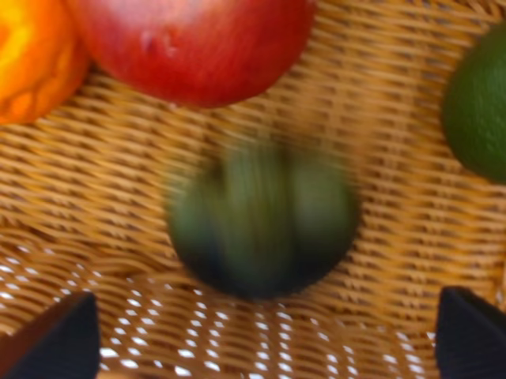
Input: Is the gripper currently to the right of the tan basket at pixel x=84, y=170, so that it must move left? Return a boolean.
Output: true
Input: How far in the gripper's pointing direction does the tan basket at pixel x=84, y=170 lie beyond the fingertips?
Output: 10.5 cm
